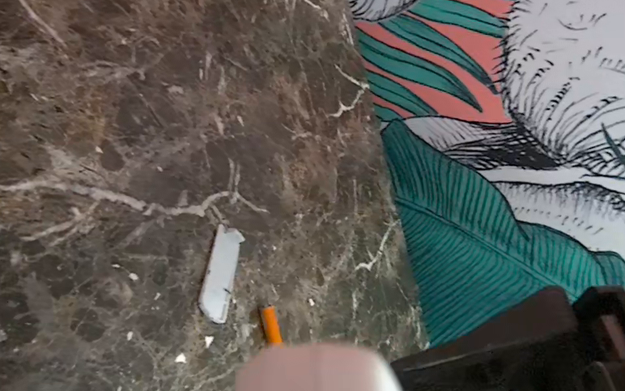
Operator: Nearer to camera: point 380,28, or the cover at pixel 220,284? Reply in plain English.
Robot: Between point 380,28 and the cover at pixel 220,284, the lens is nearest to the cover at pixel 220,284.
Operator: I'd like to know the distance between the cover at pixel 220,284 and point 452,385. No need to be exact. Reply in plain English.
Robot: As the crow flies, the cover at pixel 220,284 to point 452,385 is 7 inches.
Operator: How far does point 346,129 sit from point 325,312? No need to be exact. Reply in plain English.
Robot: The straight-line distance between point 325,312 and point 346,129 is 9 inches.
